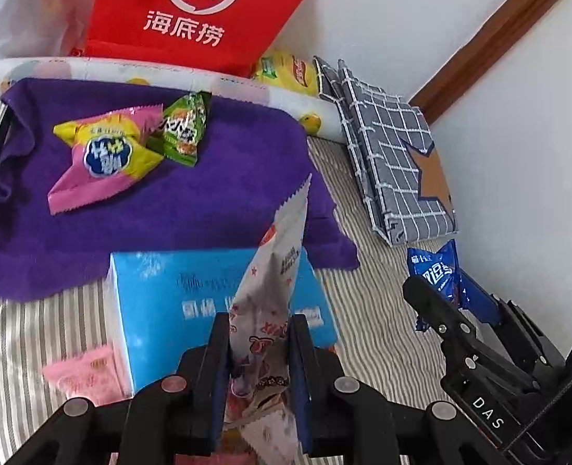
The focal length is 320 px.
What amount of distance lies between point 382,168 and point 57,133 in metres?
0.389

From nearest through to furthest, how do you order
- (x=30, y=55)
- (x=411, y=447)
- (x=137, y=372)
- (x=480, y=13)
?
(x=411, y=447) < (x=137, y=372) < (x=30, y=55) < (x=480, y=13)

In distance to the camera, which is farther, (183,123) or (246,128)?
(246,128)

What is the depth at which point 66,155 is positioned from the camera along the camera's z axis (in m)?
0.241

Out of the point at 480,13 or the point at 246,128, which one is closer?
the point at 246,128

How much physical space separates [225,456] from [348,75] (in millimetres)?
488

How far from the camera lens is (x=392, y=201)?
423 mm

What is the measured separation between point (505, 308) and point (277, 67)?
43.6 centimetres

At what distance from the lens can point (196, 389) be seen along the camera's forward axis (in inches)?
2.84

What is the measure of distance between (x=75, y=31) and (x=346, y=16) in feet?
1.397

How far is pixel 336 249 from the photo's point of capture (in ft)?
1.040

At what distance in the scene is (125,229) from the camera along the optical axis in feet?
0.794

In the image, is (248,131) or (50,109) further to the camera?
(248,131)

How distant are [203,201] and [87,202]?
11.4cm

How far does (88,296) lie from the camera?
0.201m

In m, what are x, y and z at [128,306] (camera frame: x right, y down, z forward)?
(-0.089, 0.042, 0.163)

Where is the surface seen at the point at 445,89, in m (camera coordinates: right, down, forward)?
(0.372, -0.329, 0.622)

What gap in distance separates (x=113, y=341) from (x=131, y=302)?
0.047m

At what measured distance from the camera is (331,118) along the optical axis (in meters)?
0.462

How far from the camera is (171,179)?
293 mm

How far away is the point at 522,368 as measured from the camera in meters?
0.160

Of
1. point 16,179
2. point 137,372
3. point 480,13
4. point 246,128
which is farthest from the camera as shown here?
point 480,13

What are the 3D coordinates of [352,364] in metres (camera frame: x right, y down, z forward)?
(0.069, 0.132, 0.299)
